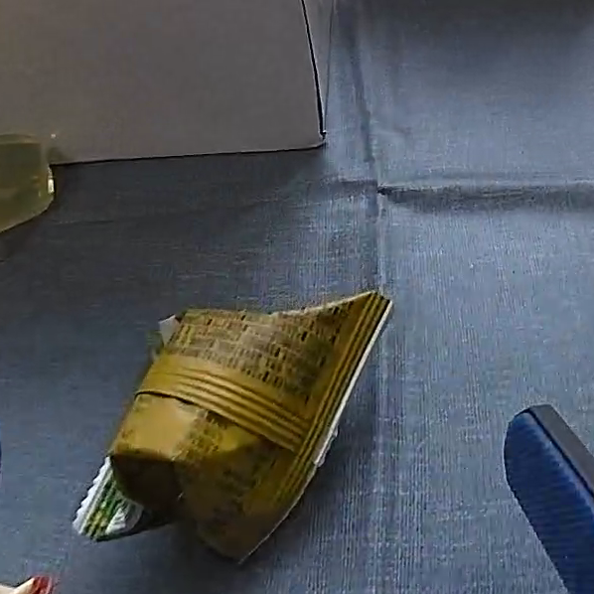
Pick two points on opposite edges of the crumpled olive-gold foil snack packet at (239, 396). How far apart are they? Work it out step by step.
Actual size ≈ 4.4 cm
Edges: (151, 356), (333, 439)
Size in pixels = √((333 - 151)² + (439 - 356)²) = 200 px
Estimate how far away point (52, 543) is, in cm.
13.7
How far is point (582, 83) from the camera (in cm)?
20.9
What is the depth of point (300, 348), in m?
0.128
